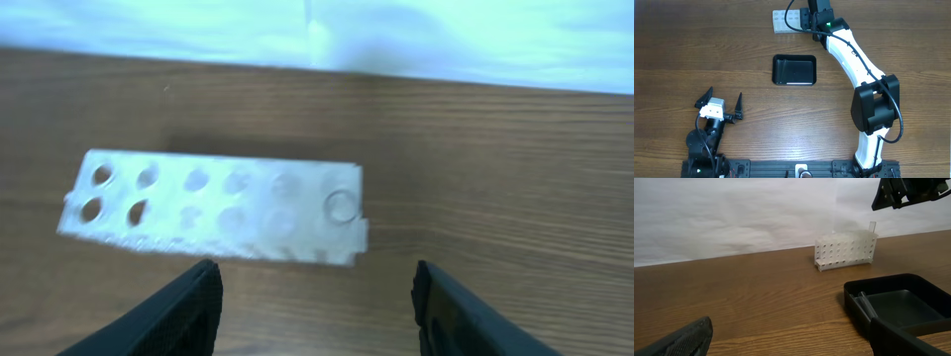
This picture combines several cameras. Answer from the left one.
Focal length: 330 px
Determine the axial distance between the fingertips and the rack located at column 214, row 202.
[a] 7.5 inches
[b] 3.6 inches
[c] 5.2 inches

[b]

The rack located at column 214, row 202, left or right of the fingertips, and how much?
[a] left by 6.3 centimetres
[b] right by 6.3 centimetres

[a]

